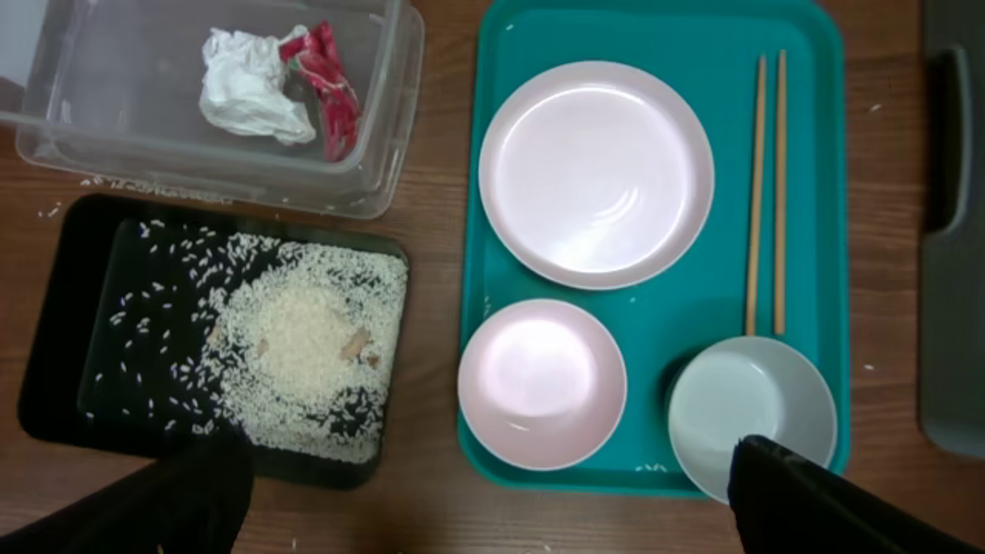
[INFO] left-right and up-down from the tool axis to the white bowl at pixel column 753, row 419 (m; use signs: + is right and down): (+0.204, +0.200)
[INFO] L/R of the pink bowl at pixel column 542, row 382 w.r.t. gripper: right
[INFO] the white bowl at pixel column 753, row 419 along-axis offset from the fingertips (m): 0.232
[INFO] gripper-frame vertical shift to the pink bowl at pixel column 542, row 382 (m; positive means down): +0.172
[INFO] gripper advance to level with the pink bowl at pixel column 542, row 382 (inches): 9.6
